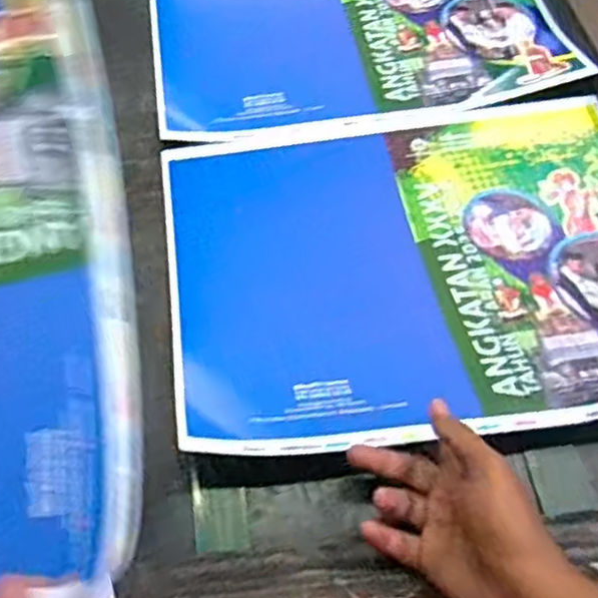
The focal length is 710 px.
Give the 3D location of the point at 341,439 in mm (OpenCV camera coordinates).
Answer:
(26, 95, 543)

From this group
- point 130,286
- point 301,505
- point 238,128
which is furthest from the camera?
point 238,128

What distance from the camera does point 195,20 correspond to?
0.78m

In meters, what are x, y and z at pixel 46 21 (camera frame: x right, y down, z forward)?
(-0.176, -0.192, 0.449)

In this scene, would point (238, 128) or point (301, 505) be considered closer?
point (301, 505)

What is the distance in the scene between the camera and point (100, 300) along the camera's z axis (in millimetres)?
421

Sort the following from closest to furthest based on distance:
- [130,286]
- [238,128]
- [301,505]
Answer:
1. [130,286]
2. [301,505]
3. [238,128]

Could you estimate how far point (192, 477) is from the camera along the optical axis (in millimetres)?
561

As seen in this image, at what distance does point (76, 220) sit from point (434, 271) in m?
0.33

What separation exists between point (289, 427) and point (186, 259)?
18.2 cm

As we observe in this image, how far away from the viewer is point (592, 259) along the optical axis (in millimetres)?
659

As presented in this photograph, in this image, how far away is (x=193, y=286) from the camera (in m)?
0.63

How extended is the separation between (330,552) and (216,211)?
30.5 centimetres

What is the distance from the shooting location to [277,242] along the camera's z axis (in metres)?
0.68

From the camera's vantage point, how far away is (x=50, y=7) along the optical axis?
445mm

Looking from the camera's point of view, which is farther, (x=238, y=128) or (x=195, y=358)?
(x=238, y=128)

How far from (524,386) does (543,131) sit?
0.28 meters

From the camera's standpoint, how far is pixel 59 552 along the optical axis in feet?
1.24

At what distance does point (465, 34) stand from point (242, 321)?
424 mm

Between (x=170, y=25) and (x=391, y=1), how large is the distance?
0.26 m

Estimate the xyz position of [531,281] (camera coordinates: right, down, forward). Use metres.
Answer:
(0.196, -0.021, 0.643)

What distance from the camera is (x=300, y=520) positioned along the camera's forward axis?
56.2 centimetres
